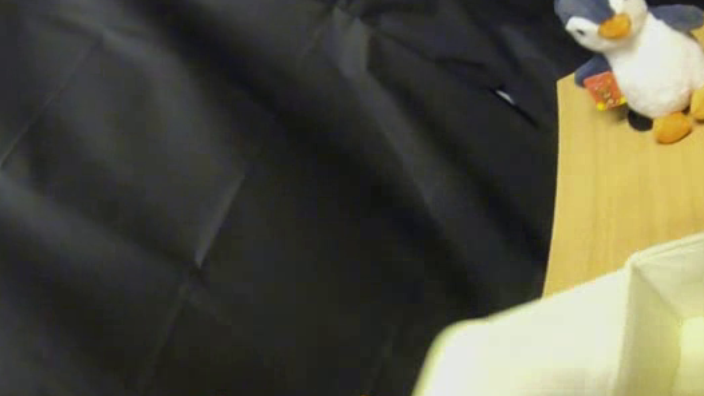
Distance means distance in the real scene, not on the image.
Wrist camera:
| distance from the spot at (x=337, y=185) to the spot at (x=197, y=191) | 9 in |
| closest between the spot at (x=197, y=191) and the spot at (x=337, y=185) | the spot at (x=197, y=191) |
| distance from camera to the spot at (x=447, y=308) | 32 in |
